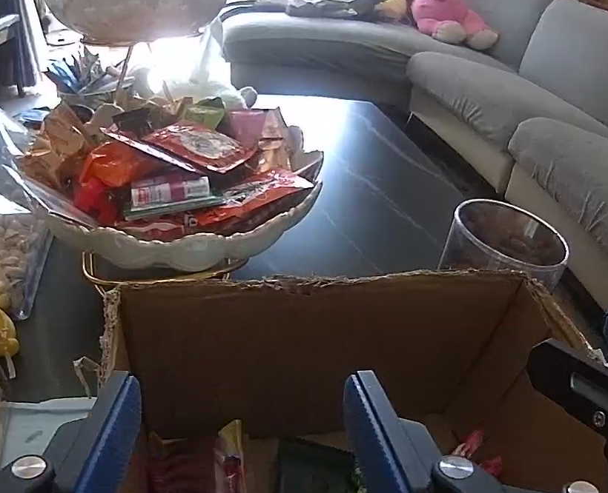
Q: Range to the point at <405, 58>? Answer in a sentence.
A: The point at <405, 58> sits 167.5cm from the camera.
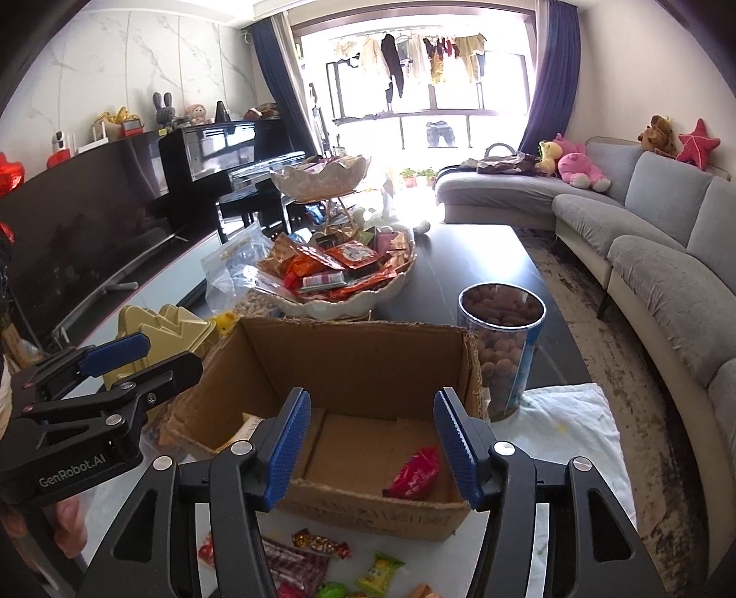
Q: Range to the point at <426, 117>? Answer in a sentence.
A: The point at <426, 117> sits 312.1cm from the camera.
